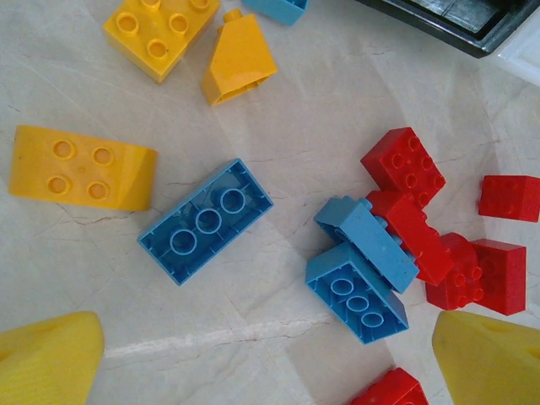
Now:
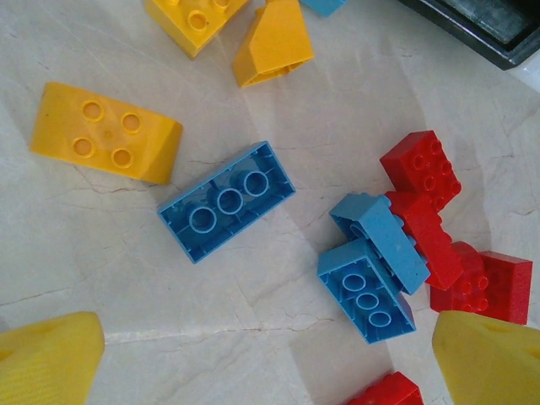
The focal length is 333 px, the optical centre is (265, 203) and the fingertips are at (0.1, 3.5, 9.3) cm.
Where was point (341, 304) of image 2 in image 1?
[333, 308]
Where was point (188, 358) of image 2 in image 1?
[186, 373]
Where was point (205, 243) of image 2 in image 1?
[189, 264]
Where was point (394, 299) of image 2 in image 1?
[383, 300]
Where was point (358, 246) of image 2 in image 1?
[343, 251]
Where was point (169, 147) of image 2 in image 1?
[143, 174]
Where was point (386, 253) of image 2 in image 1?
[372, 255]
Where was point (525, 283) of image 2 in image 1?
[519, 269]
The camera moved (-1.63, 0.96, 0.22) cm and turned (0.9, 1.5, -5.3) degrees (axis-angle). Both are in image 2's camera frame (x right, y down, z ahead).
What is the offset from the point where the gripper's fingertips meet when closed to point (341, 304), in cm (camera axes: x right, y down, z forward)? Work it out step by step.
In image 1: (333, 308)
Lens distortion: small
Corrected for the turn = (333, 308) rotated by (-0.9, -1.5, 5.3) degrees = (314, 319)
Shift in x = 314 − 341 = -27 px
Pixels from centre = 314 − 265 = 49 px
Depth = (focal length × move right − pixels from centre × move ahead) / shift = (333 × (-1.63) − 49 × 0.22) / (-27) = (-542.79 − 10.78) / (-27) = -553.57 / (-27) = 20.5 cm
Right of the camera = (x − centre x) × depth / focal length = (341 − 265) × 20.5 / 333 = 4.7 cm
Down from the camera = (y − centre y) × depth / focal length = (304 − 203) × 20.5 / 333 = 6.2 cm
From the fingertips = (right, down, depth) − fingertips = (4.7, 6.2, 20.5) − (0.1, 3.5, 9.3) = (4.6, 2.7, 11.2) cm
Between the fingers? no
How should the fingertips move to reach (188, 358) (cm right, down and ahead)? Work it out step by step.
In image 1: (186, 373)
Lens distortion: small
Corrected for the turn = (186, 373) rotated by (-0.9, -1.5, 5.3) degrees = (160, 372)
Shift in x = 160 − 188 = -28 px
Pixels from centre = 160 − 265 = -105 px
Depth = (focal length × move right − pixels from centre × move ahead) / shift = (333 × (-1.63) − (-105) × 0.22) / (-28) = (-542.79 − (-23.1)) / (-28) = -519.69 / (-28) = 18.6 cm
Right of the camera = (x − centre x) × depth / focal length = (188 − 265) × 18.6 / 333 = -4.3 cm
Down from the camera = (y − centre y) × depth / focal length = (358 − 203) × 18.6 / 333 = 8.7 cm
From the fingertips = (right, down, depth) − fingertips = (-4.3, 8.7, 18.6) − (0.1, 3.5, 9.3) = (-4.4, 5.2, 9.3) cm
Between the fingers? no
